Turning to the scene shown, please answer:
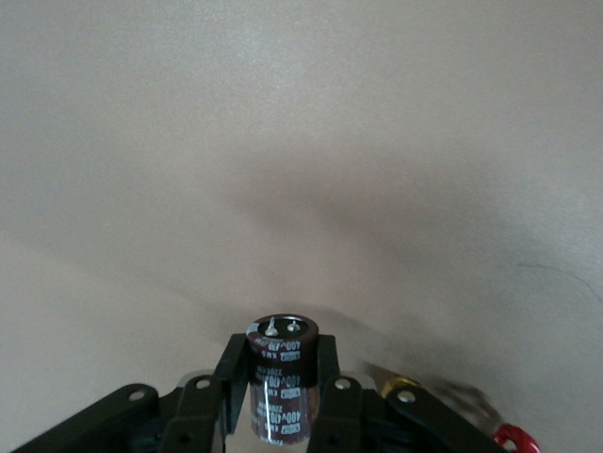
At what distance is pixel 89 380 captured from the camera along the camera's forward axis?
220 millimetres

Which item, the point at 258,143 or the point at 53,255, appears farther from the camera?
the point at 53,255

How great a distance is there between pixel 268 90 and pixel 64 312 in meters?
0.172

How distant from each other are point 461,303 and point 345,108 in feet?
0.361

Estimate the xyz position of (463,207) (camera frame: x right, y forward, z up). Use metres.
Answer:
(0.074, 0.169, 0.011)

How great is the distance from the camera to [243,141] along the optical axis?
0.174 meters

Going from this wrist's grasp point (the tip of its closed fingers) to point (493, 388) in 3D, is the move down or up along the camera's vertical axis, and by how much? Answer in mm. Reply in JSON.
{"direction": "down", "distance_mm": 20}

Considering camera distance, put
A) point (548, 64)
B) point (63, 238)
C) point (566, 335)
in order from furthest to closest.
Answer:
1. point (63, 238)
2. point (566, 335)
3. point (548, 64)

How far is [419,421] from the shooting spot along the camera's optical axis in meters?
0.098

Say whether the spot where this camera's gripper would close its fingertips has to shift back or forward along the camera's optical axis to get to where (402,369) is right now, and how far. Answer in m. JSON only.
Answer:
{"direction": "forward", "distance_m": 0.029}

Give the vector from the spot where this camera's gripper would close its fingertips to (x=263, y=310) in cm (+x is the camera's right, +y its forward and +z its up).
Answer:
(-1.2, 3.0, 1.9)

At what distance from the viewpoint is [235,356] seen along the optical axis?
0.461 feet

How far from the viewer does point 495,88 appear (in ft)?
0.510

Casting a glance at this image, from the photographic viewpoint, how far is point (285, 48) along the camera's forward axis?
161 mm

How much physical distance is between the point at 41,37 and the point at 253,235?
0.138 metres

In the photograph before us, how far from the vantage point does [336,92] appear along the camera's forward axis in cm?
16.3

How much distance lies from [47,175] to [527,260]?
0.245 m

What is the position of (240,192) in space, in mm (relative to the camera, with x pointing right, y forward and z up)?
(-31, 180, 19)

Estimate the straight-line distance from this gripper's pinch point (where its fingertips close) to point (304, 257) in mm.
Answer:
54

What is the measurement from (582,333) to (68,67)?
281mm

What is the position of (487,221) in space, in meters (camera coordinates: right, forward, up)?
(0.085, 0.169, 0.004)

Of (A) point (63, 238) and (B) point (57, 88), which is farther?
(A) point (63, 238)

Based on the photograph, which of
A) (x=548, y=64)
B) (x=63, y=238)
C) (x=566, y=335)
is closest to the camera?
(x=548, y=64)

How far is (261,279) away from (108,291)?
88mm

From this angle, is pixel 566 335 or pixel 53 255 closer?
pixel 566 335

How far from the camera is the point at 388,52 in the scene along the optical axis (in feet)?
0.514

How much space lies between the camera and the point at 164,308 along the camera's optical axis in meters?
0.202
